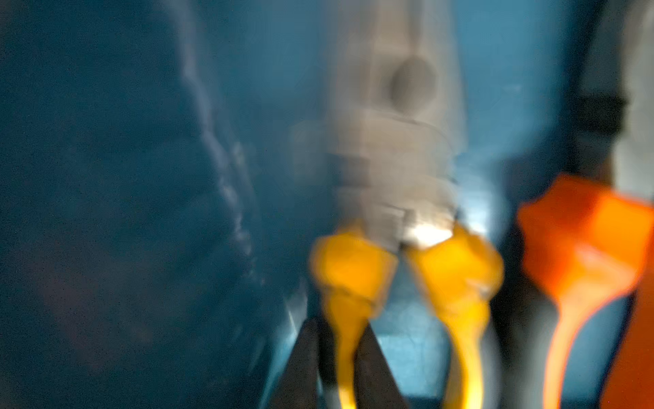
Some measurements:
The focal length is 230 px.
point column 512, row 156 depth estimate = 2.5 in
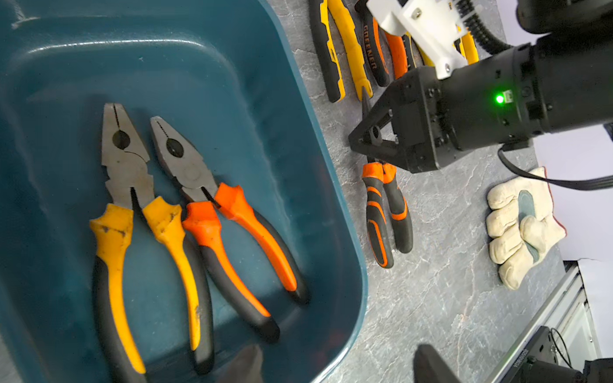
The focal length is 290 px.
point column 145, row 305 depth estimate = 7.6 in
